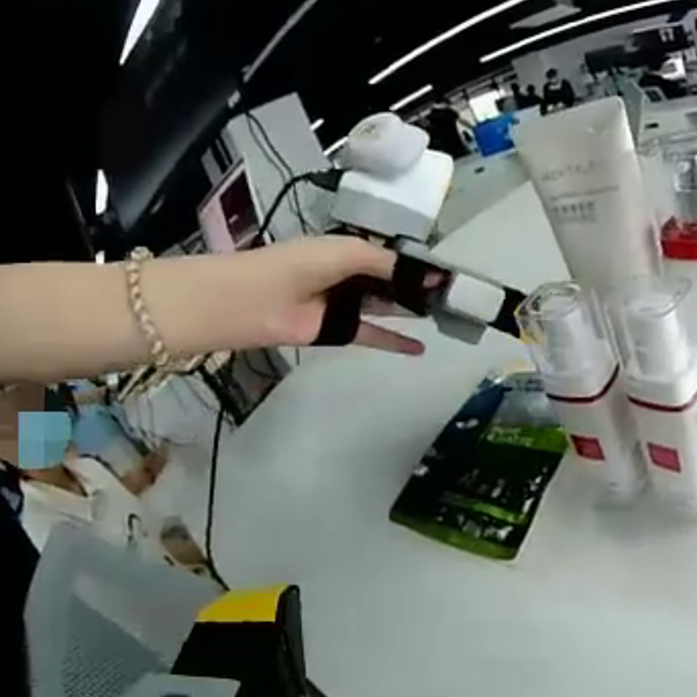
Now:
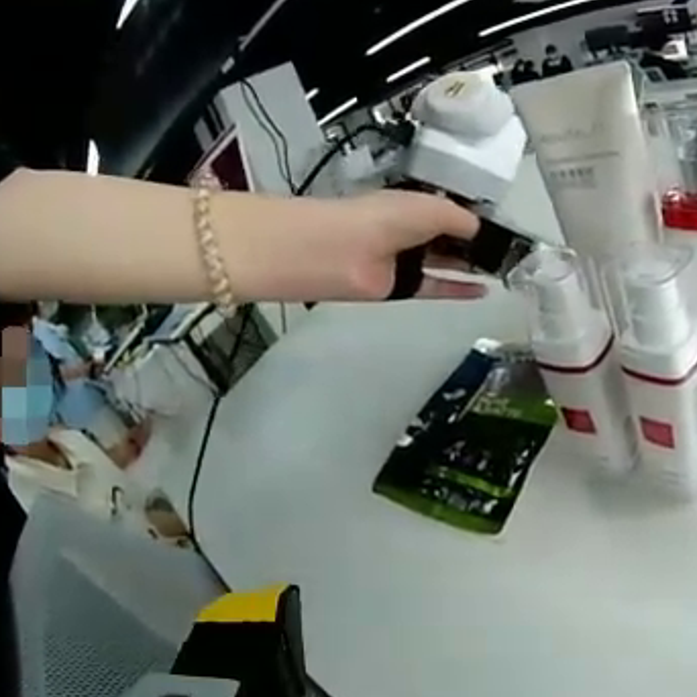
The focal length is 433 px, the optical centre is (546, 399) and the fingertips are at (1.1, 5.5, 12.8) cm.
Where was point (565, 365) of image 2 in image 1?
[573, 396]
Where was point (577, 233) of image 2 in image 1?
[581, 267]
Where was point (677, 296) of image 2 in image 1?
[678, 327]
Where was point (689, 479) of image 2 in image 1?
out of view
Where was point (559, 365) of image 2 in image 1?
[567, 396]
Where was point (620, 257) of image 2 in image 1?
[622, 291]
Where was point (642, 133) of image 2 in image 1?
[639, 167]
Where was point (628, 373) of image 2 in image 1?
[634, 402]
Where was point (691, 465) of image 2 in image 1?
out of view
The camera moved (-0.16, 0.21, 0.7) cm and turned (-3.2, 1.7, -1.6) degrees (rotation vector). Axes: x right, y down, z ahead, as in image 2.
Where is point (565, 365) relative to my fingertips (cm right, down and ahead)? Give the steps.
In image 1: (573, 396)
Lens distortion: small
Corrected for the turn = (573, 396) rotated by (3.2, -1.7, 1.6) degrees = (561, 372)
Parallax in y = 372 - 365 = 7 px, too small to triangulate
Estimated depth ~ 17.1 cm
Right of the camera = (x - centre x) * depth / focal length = (565 - 546) * 17.1 / 433 = 0.8 cm
Down from the camera = (y - centre y) * depth / focal length = (365 - 399) * 17.1 / 433 = -1.3 cm
From the fingertips = (right, down, depth) - fingertips = (0.8, -1.3, 17.1) - (1.1, 5.5, 12.8) = (-0.3, -6.8, 4.3) cm
Between the fingers? no
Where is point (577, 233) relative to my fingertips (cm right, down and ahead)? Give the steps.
In image 1: (581, 267)
Lens distortion: small
Corrected for the turn = (581, 267) rotated by (3.2, -1.7, 1.6) degrees = (573, 241)
Parallax in y = 241 - 233 = 8 px, too small to triangulate
Estimated depth ~ 18.8 cm
Right of the camera ~ 1.4 cm
Down from the camera ~ -7.6 cm
From the fingertips = (right, down, depth) - fingertips = (1.4, -7.6, 18.8) - (1.1, 5.5, 12.8) = (0.3, -13.1, 6.0) cm
Between the fingers? no
